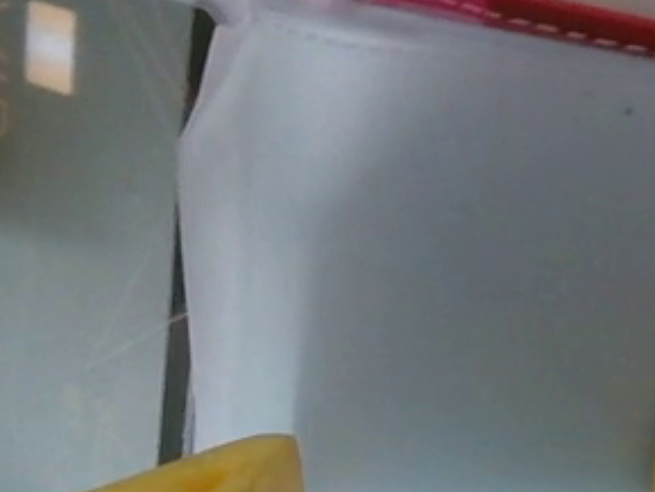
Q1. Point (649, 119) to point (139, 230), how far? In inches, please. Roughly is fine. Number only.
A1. 3

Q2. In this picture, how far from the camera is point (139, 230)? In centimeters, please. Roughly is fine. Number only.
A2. 12

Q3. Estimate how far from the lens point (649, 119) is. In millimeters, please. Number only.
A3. 83

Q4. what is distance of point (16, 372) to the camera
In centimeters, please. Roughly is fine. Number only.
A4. 14

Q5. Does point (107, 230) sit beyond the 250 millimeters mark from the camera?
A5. no

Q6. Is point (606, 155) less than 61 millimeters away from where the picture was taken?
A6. no

